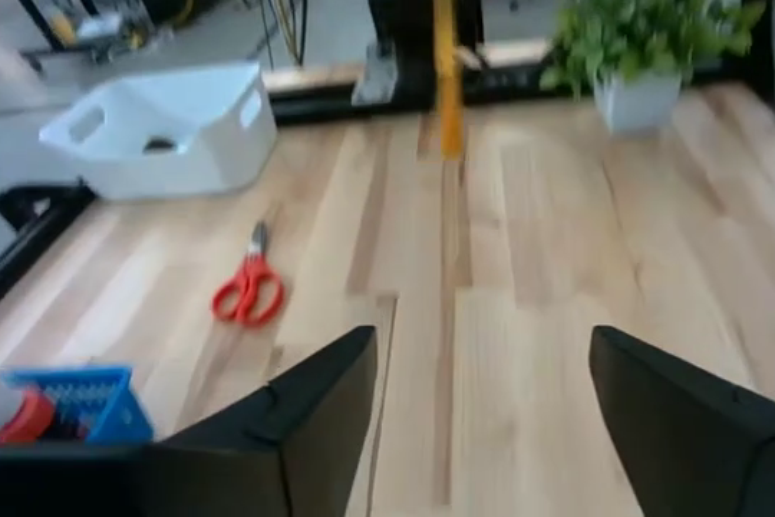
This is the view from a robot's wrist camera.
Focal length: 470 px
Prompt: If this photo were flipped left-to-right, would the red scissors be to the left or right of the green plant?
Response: Right.

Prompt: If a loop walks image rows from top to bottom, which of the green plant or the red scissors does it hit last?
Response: The red scissors.

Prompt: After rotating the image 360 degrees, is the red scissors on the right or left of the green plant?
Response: Left.

